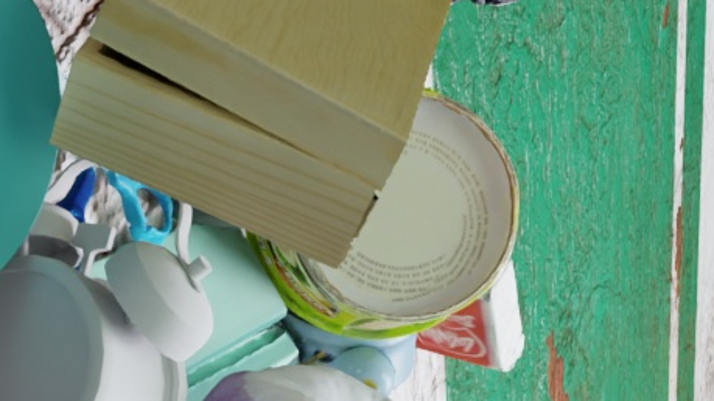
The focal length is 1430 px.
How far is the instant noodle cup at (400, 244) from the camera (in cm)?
75.3
